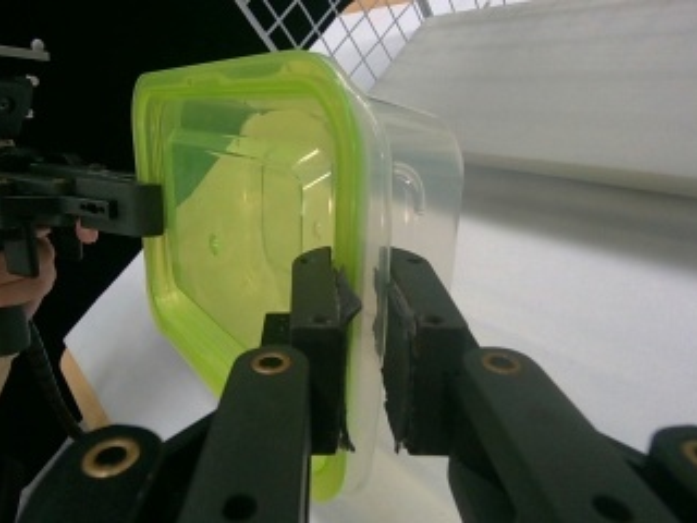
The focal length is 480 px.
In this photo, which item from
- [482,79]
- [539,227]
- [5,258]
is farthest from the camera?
[482,79]

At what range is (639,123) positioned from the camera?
0.262m

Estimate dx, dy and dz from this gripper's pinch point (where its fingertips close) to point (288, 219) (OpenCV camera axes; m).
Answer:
(-0.023, -0.022, 0.059)

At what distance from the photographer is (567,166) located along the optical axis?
275 millimetres

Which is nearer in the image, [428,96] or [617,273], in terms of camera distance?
[617,273]

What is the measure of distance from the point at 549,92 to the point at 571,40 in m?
0.047

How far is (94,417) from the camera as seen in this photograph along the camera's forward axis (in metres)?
0.375

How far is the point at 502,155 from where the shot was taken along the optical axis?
30.2 centimetres

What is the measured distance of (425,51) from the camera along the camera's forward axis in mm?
410

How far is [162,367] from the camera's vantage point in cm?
36.8

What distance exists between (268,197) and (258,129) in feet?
0.082

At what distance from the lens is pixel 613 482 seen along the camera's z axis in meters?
0.049

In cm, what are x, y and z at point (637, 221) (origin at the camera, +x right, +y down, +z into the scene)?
(14.3, -2.0, 24.5)

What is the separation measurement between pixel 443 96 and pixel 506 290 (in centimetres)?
17.4

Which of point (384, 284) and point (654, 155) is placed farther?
point (654, 155)

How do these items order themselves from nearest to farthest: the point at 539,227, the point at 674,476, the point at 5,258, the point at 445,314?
the point at 674,476
the point at 445,314
the point at 5,258
the point at 539,227

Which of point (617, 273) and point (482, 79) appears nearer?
point (617, 273)

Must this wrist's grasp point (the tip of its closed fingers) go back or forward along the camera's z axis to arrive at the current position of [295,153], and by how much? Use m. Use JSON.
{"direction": "forward", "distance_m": 0.052}

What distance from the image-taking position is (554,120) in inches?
11.54

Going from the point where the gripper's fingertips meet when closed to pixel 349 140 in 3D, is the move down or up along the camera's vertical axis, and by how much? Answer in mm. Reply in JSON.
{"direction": "up", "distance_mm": 30}

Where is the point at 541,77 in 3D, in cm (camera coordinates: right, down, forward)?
(12.6, -12.1, 31.8)

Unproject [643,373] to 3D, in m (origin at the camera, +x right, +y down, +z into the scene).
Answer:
(0.123, 0.047, 0.206)

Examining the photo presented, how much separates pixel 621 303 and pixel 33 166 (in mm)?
297

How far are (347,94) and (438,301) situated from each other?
45 millimetres

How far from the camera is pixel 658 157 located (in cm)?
24.6

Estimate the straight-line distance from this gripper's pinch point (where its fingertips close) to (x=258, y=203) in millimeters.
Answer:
80

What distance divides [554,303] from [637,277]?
3.7 centimetres
